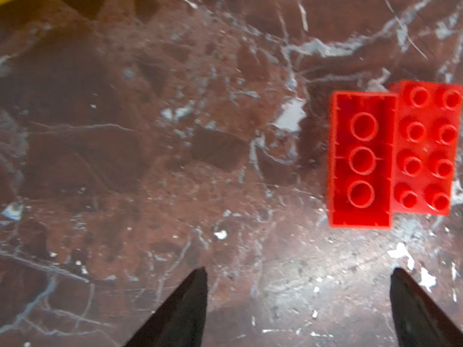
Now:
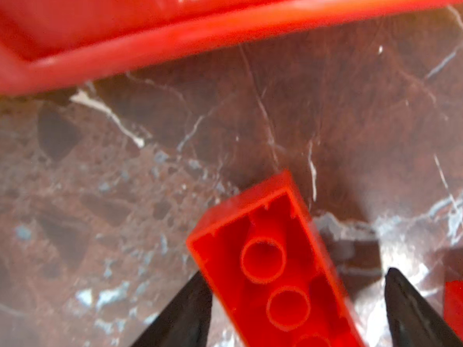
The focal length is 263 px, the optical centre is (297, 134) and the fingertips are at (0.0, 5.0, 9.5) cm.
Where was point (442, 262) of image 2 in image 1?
[398, 66]
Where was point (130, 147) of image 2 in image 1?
[188, 9]
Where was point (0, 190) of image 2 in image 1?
[114, 46]
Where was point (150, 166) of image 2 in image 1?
[201, 20]
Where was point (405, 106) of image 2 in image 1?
out of view
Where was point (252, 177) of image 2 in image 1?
[263, 19]
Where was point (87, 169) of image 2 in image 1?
[163, 27]
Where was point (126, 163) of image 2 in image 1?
[186, 20]
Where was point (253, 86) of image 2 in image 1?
out of view
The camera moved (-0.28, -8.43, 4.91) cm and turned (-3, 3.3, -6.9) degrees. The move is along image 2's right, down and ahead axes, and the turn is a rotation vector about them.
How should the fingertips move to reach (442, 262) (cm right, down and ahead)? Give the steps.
Same point in image 1: (398, 66)
Lens distortion: small
Corrected for the turn = (398, 66) rotated by (3, -3.3, 6.9) degrees = (390, 64)
Parallax in y = 64 - 262 = -198 px
Pixels from centre = 64 - 134 = -70 px
Depth = (focal length * move down - pixels from centre * move ahead) / parallax = (263 * (-8.43) - (-70) * 4.91) / (-198) = (-2217.09 - (-343.7)) / (-198) = -1873.39 / (-198) = 9.5 cm
Right of the camera: about 5.2 cm
Down from the camera: about 4.4 cm
Offset = (right, down, depth) - fingertips = (5.2, 4.4, 9.5) - (0.0, 5.0, 9.5) = (5.2, -0.6, 0.0) cm
Is that point where the fingertips would close? no
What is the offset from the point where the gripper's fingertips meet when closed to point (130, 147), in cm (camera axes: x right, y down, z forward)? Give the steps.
Same point in image 1: (188, 9)
Lens distortion: small, but non-square pixels can throw off triangulation
Depth: about 9.0 cm
Right of the camera = (x - centre x) * depth / focal length = (130 - 297) * 9.0 / 263 = -5.7 cm
Down from the camera = (y - centre y) * depth / focal length = (147 - 134) * 9.0 / 263 = 0.4 cm
Offset = (right, down, depth) - fingertips = (-5.7, 0.4, 9.0) - (0.0, 5.0, 9.5) = (-5.7, -4.6, -0.5) cm
Is that point where the fingertips would close? no
